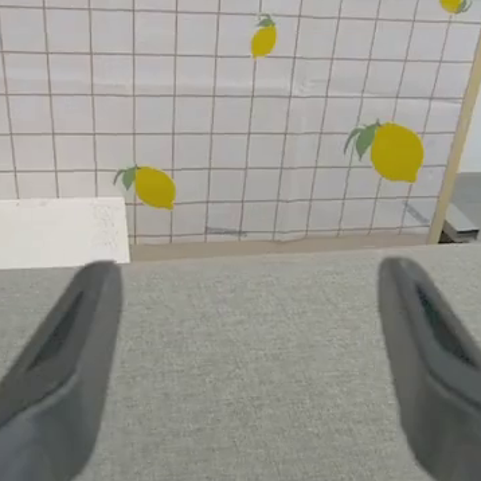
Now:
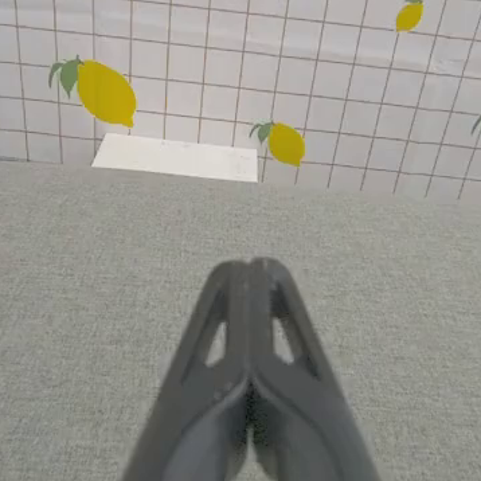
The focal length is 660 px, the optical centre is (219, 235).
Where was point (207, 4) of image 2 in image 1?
[44, 48]
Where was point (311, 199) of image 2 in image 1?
[173, 290]
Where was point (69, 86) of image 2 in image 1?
out of view
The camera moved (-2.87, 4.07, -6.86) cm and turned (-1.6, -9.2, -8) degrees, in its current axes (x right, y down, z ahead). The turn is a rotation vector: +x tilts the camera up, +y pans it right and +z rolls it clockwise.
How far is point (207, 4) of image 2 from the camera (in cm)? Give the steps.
Same point in image 1: (44, 48)
Lens distortion: small
Corrected for the turn = (44, 48) rotated by (1.6, 9.2, 8) degrees = (181, 18)
Shift in x = 181 - 207 = -26 px
Pixels from centre = 181 - 219 = -38 px
Depth = (focal length * move right - pixels from centre * move ahead) / shift = (660 * (-2.87) - (-38) * (-6.86)) / (-26) = (-1894.2 - 260.68) / (-26) = -2154.88 / (-26) = 82.9 cm
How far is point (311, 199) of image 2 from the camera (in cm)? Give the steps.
Same point in image 1: (173, 290)
Lens distortion: small
Corrected for the turn = (173, 290) rotated by (1.6, 9.2, 8) degrees = (273, 272)
Shift in y = 272 - 199 = 73 px
Pixels from centre = 272 - 235 = 37 px
Depth = (focal length * move down - pixels from centre * move ahead) / shift = (660 * 4.07 - 37 * (-6.86)) / 73 = (2686.2 - (-253.82)) / 73 = 2940.02 / 73 = 40.3 cm
